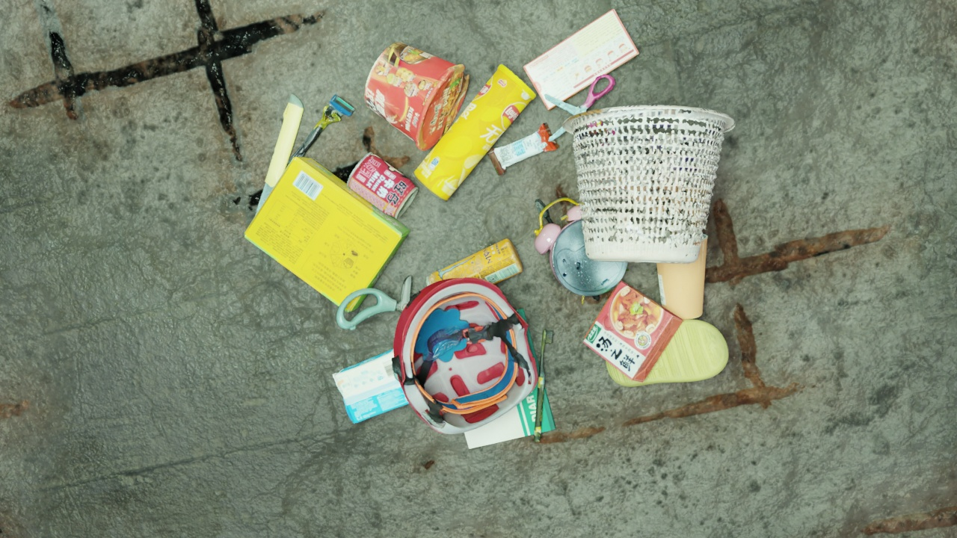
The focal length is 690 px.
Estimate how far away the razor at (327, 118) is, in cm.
109.3
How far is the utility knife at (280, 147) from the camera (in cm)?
110.6
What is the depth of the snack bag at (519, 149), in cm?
105.8
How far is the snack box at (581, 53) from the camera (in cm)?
103.0
